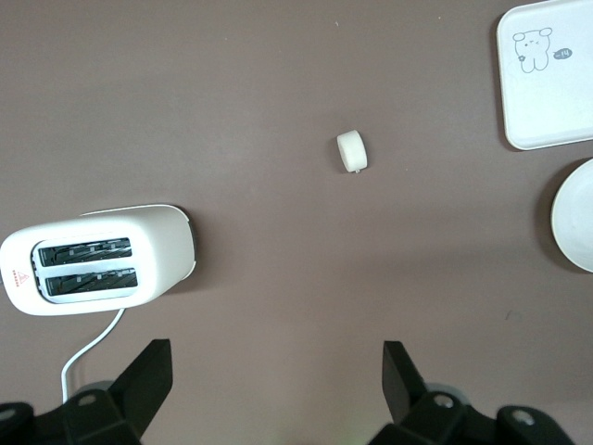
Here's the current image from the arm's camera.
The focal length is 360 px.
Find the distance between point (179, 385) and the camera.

26.1 in

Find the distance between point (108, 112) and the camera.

23.8 in

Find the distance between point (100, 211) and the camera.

24.7 in

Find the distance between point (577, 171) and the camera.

22.5 in

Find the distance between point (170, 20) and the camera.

23.0 in

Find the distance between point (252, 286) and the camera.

25.0 in

